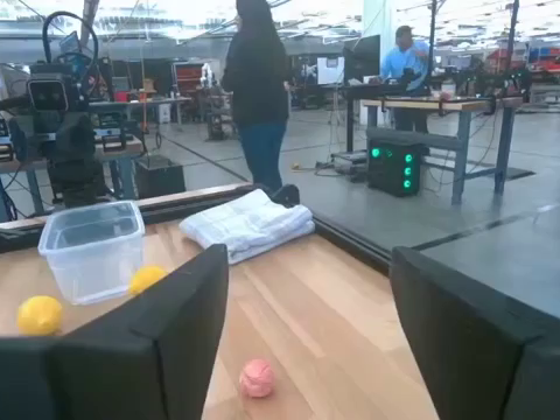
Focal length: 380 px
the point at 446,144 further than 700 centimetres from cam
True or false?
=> false
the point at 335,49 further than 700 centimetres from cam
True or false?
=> false
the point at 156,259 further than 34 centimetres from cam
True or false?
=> true
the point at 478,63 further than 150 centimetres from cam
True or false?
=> true
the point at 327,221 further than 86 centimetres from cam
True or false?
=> false
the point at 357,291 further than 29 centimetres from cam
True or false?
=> true
